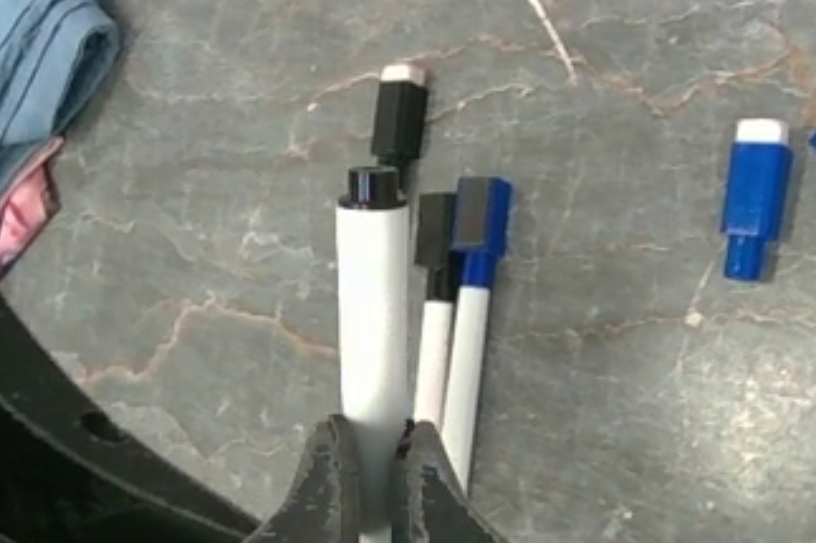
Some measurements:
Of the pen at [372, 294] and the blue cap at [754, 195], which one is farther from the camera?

The farther one is the blue cap.

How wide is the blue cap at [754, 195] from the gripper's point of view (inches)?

The blue cap at [754, 195]: about 0.6 inches.

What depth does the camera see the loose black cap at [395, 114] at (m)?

Roughly 0.313 metres.

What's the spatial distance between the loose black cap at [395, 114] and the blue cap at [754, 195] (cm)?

approx 11.8 centimetres

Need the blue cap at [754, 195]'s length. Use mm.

Roughly 41 millimetres at its longest.

